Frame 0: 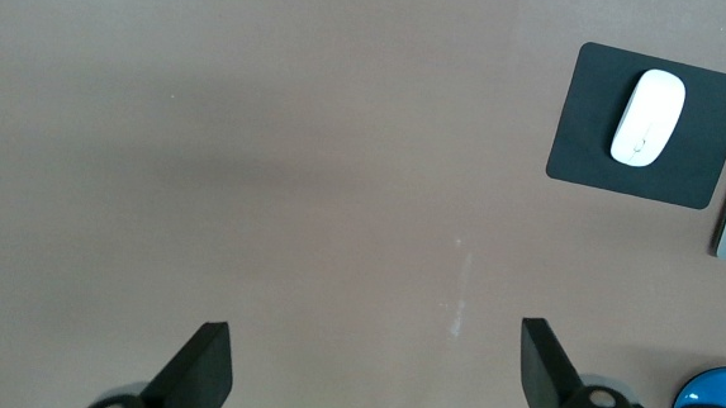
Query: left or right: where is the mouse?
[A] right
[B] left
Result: A
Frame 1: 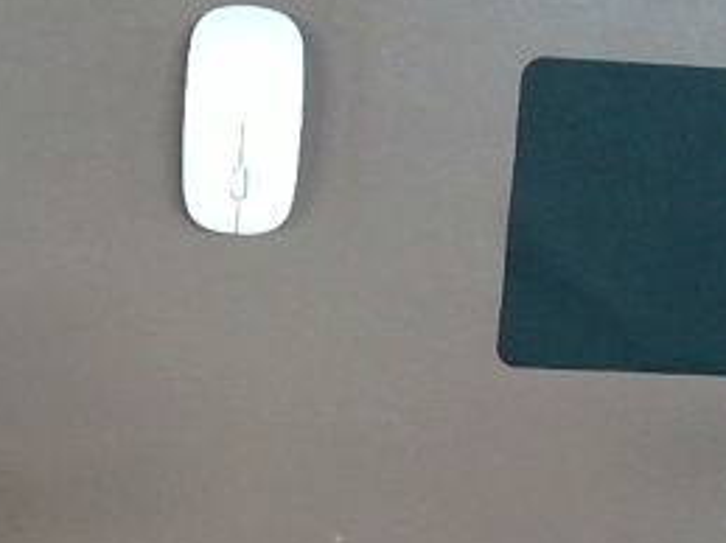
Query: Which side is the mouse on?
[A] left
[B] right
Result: A
